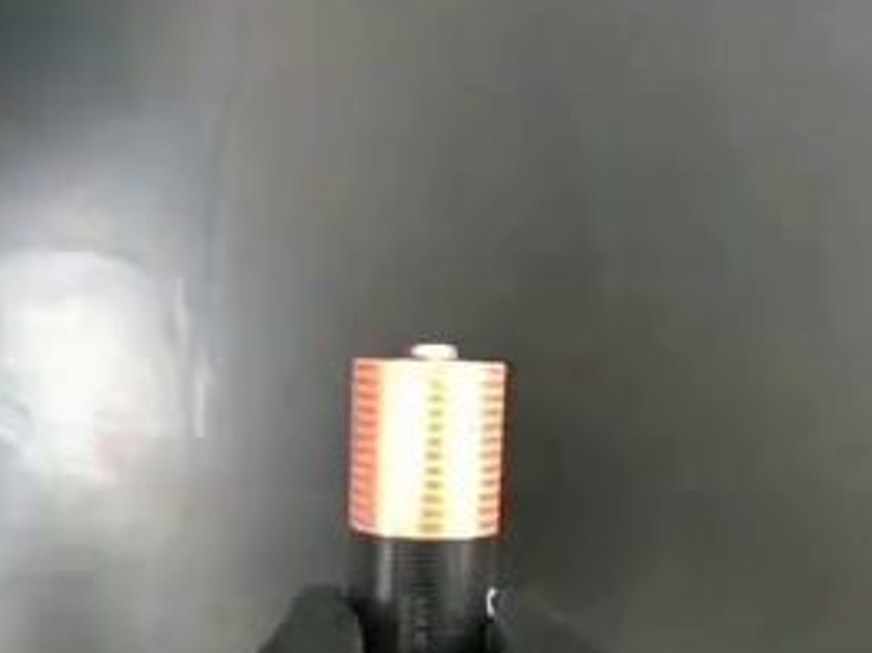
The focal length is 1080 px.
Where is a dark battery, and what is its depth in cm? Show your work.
Location: (426, 399)
Opposite edges: (354, 609), (487, 613)
Size in pixels = sqrt((487 - 354)^2 + (613 - 609)^2) = 133 px
True size: about 1.2 cm
Distance = focal length * true size / size in pixels = 1080 * 1.2 / 133 = 9.7 cm
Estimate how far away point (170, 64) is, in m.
0.13
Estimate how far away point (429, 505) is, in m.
0.09
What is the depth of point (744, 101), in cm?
12.6
